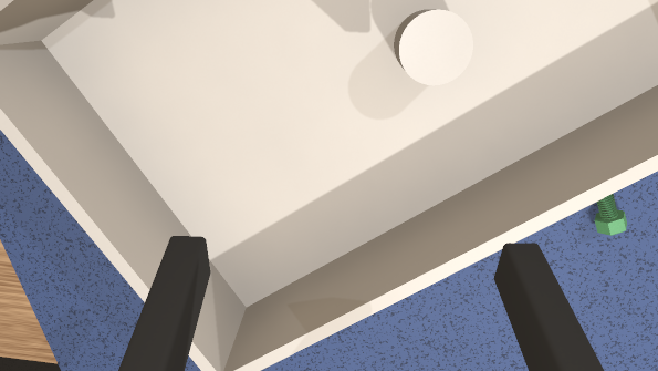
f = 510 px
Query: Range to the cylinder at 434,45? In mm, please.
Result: It's 206 mm away.
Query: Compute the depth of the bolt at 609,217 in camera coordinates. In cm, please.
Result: Roughly 24.9 cm from the viewpoint.
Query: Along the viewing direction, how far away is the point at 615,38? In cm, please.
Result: About 22.8 cm.
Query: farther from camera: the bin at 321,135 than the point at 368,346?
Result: Nope.
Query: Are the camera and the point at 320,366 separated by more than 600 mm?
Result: Nope.
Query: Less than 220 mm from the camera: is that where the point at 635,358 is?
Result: Nope.
